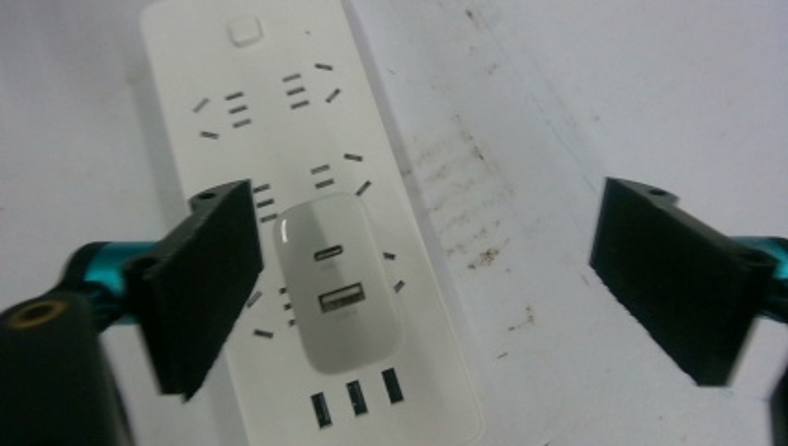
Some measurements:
gripper aperture needed for the white USB charger? Round it. Tell me briefly.
A gripper closing on the white USB charger needs an opening of about 4 centimeters.

Work out how far the white USB charger is from the camera's viewpoint. Round it. Tell me briefly.
From the viewpoint of this photo, the white USB charger is 16 centimeters away.

What's the physical length of the white USB charger? Round it. Tell me briefly.
End to end, the white USB charger spans about 7 centimeters.

